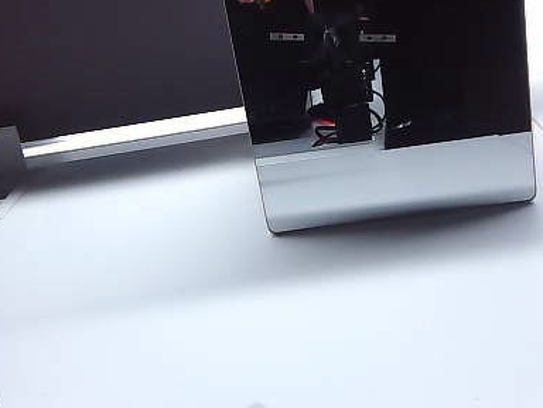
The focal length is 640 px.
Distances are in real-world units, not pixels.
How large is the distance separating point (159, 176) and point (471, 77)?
1.073 feet

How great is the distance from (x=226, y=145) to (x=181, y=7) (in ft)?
0.488

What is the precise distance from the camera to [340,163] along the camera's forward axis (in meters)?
0.460

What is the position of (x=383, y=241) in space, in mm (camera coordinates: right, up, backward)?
(79, -26, -449)

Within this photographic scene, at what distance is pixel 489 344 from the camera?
34.0cm

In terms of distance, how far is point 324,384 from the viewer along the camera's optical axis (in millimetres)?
337

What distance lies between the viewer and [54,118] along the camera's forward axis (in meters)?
0.725

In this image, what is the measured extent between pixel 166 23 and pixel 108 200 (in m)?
0.200

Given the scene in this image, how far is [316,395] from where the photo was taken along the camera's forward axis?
33.1cm

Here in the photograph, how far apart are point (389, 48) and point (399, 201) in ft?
0.361

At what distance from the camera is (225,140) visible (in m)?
0.691

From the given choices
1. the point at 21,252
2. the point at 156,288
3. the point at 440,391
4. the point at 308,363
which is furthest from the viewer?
the point at 21,252

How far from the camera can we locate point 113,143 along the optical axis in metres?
0.735

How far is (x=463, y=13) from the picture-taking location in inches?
16.35

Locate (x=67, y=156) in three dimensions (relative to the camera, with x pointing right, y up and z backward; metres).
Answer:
(-0.232, 0.054, -0.734)

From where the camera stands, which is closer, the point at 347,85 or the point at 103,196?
the point at 347,85

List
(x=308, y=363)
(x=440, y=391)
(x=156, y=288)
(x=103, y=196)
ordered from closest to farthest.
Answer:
(x=440, y=391) → (x=308, y=363) → (x=156, y=288) → (x=103, y=196)

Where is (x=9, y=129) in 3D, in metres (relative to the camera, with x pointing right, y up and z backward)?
(-0.279, 0.079, -0.690)

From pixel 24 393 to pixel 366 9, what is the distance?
1.037 ft

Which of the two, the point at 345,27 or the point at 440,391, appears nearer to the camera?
the point at 440,391

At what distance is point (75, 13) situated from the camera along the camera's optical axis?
0.667 m

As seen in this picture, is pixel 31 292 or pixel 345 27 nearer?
pixel 345 27

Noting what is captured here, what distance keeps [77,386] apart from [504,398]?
0.232 metres
